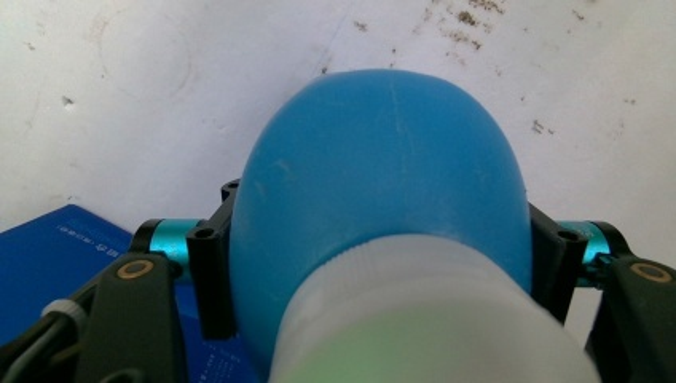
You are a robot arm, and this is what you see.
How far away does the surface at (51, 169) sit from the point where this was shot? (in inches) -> 8.3 in.
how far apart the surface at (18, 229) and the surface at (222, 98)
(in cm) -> 12.5 cm.
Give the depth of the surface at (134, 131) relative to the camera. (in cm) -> 20.7 cm.
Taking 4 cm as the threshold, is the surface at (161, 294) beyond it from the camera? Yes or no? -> Yes.
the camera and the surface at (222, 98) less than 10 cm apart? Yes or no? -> No.
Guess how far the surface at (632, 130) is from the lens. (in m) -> 0.222 m.
